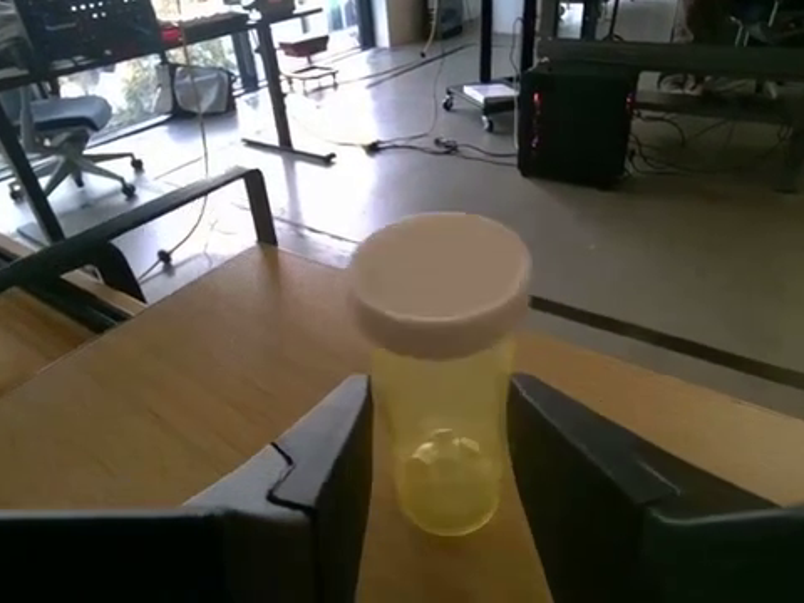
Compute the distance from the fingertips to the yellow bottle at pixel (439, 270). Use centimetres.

4.2 cm

